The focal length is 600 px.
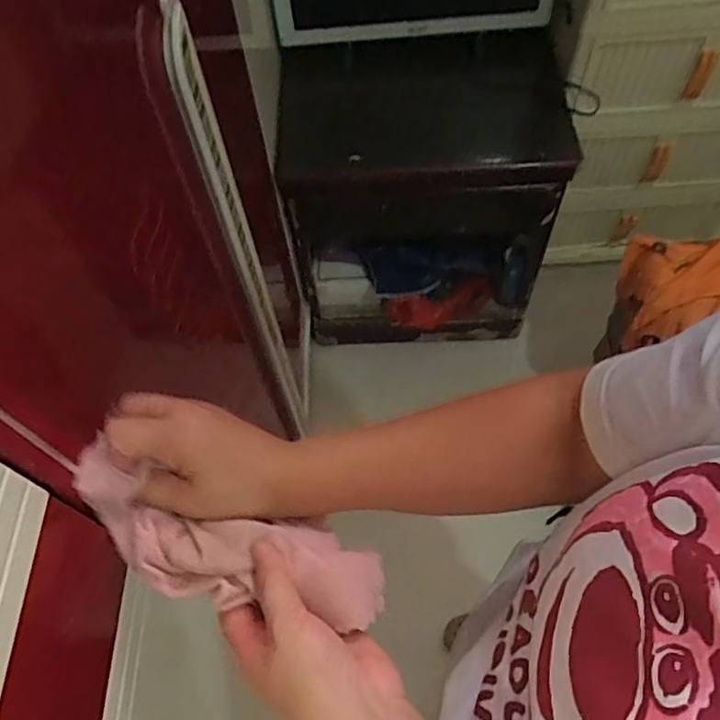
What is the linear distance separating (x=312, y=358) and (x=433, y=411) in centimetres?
145.3

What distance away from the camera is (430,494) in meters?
0.41

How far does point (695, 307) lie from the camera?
115.3 centimetres

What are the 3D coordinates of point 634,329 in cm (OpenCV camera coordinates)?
(53.4, -6.0, 117.5)

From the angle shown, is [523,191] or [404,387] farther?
[404,387]

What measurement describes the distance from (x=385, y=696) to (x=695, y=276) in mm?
1162

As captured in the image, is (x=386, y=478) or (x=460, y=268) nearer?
(x=386, y=478)

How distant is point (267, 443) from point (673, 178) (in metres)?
1.53

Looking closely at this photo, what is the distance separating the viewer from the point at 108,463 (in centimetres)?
38.5

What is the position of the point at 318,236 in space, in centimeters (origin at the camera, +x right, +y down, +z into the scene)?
(-10.9, -32.1, 156.7)

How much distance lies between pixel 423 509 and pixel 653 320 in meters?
0.92

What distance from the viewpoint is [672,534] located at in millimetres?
268

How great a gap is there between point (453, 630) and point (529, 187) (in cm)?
101.9

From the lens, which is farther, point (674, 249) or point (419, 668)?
point (419, 668)

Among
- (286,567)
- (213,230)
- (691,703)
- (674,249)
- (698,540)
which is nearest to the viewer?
(691,703)

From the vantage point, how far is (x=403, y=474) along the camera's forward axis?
0.40 meters

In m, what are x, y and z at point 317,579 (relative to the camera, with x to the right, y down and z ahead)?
(-0.026, 0.134, 0.367)

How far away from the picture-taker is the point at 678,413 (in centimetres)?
31.9

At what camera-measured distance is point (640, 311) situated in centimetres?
118.4

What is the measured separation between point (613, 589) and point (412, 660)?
1.29 meters

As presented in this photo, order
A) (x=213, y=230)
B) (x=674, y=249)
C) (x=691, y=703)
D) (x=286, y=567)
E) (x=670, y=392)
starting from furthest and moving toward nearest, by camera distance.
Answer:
(x=674, y=249)
(x=213, y=230)
(x=286, y=567)
(x=670, y=392)
(x=691, y=703)

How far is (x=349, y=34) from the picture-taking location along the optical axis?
127.5 centimetres

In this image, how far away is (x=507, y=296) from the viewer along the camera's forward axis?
68.93 inches
